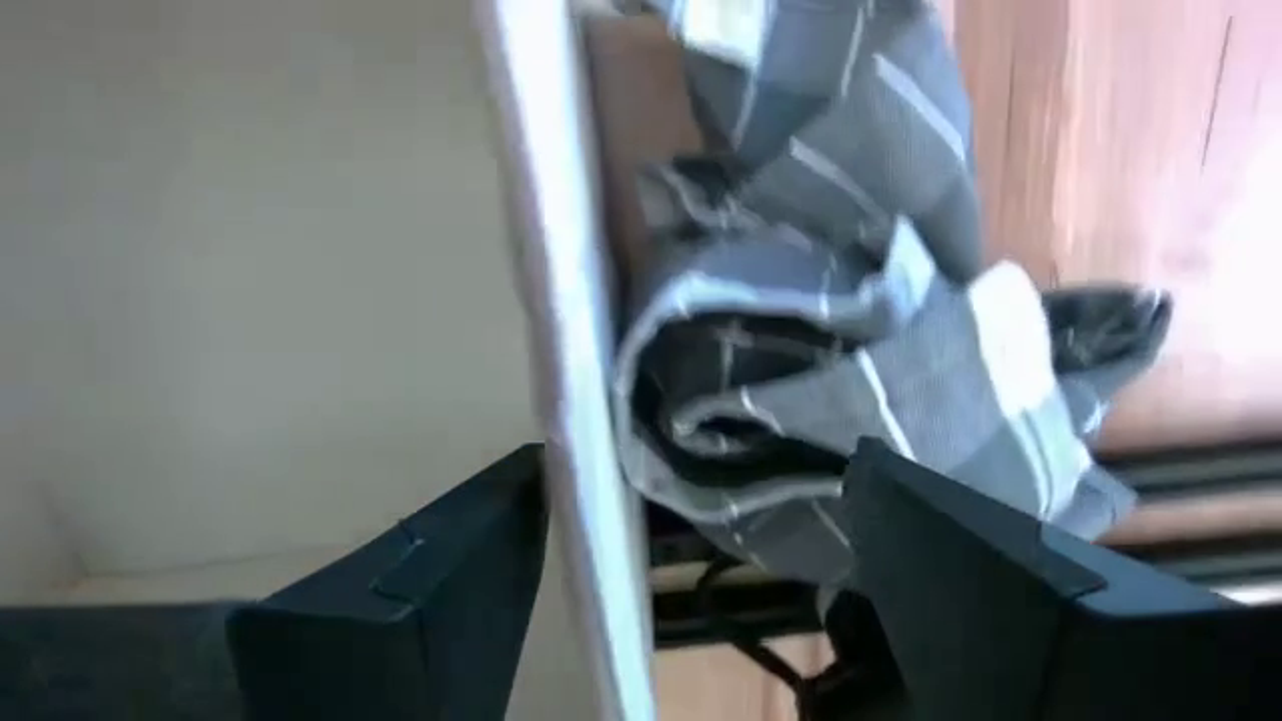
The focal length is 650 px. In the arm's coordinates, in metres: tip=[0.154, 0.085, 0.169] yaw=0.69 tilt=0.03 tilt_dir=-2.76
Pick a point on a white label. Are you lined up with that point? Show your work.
White label: at (724, 29)
Spot straight below the gripper: (684, 327)
Error right in the picture ≈ 0.013 m
Error up in the picture ≈ 0.084 m
Picture right, in the arm's axes = (cos(yaw), sin(yaw)) = (cos(0.69), sin(0.69)) = (0.771, 0.637)
Picture up, in the arm's axes = (-sin(yaw), cos(yaw)) = (-0.637, 0.771)
Move = error right × picture right + error up × picture up = 0.013 × (0.771, 0.637) + 0.084 × (-0.637, 0.771) = (-0.043, 0.073) m
Goal = tip + move = (0.154, 0.085) + (-0.043, 0.073) = (0.111, 0.158) m
Length of the move = √((-0.043)² + 0.073²) = 0.085 m
Lined up (within 0.02 m)? 0.085 ≥ 0.02, so no
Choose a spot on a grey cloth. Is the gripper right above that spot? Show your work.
Grey cloth: at (826, 331)
Spot straight below the gripper: (684, 327)
Error right in the picture ≈ 0.037 m
Error up in the picture ≈ 0.003 m
Picture right, in the arm's axes = (cos(yaw), sin(yaw)) = (cos(0.69), sin(0.69)) = (0.771, 0.637)
Picture up, in the arm's axes = (-sin(yaw), cos(yaw)) = (-0.637, 0.771)
Move = error right × picture right + error up × picture up = 0.037 × (0.771, 0.637) + 0.003 × (-0.637, 0.771) = (0.027, 0.026) m
Goal = tip + move = (0.154, 0.085) + (0.027, 0.026) = (0.181, 0.111) m
Length of the move = √(0.027² + 0.026²) = 0.037 m
Lined up (within 0.02 m)? 0.037 ≥ 0.02, so no
